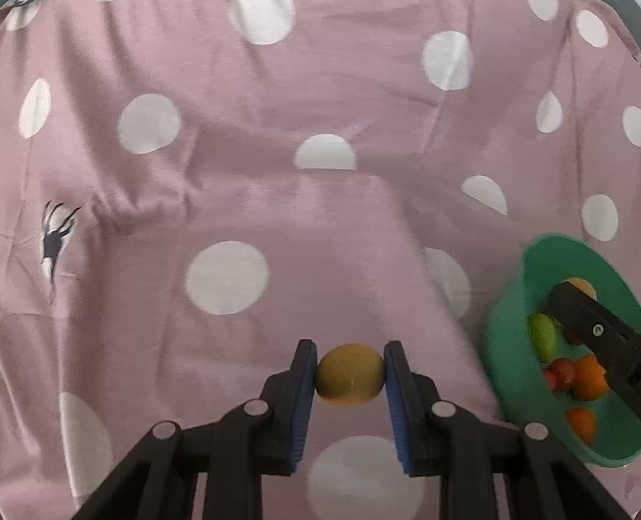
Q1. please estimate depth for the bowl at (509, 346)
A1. Estimated at 0.157 m.

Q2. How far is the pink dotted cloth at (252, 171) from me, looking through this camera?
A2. Around 0.278 m.

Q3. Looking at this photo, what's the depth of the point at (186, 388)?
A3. Looks like 0.188 m.

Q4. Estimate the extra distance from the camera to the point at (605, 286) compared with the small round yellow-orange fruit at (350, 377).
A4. It's 0.109 m deeper.

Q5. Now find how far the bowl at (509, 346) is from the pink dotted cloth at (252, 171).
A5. Just about 0.256 m.

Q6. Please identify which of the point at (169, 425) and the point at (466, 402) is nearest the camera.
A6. It's the point at (169, 425).

